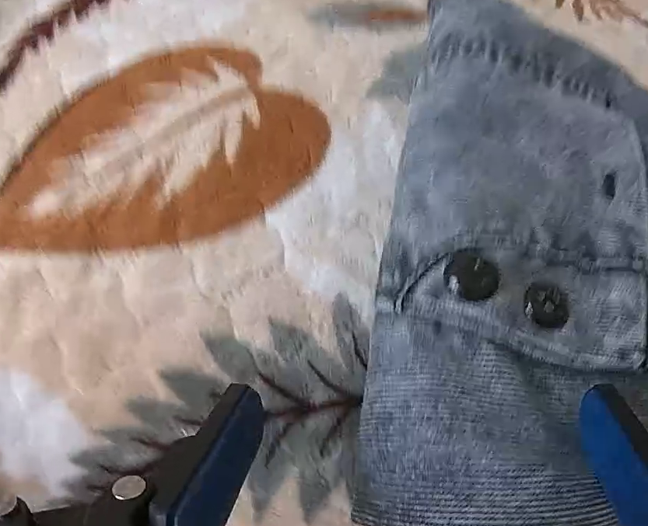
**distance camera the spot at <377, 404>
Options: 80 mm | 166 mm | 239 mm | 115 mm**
115 mm

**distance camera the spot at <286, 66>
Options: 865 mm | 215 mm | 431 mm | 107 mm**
215 mm

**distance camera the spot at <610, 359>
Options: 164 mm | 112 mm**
112 mm

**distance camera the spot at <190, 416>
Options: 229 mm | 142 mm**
142 mm

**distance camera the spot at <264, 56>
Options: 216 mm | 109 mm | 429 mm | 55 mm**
216 mm

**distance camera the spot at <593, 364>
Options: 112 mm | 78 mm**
112 mm

